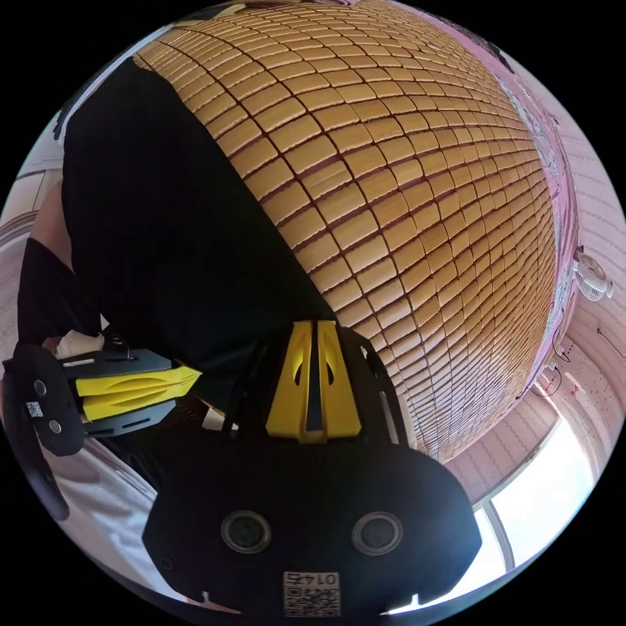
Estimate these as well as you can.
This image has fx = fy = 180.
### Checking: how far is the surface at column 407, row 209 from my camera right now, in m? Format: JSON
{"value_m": 0.136}

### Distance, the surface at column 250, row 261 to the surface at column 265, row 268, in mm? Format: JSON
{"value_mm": 12}

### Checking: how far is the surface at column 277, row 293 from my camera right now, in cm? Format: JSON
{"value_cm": 14.6}

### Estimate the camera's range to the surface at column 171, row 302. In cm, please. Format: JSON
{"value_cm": 13.6}

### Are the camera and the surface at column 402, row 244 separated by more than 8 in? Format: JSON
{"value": false}

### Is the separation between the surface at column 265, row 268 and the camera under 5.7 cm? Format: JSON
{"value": false}

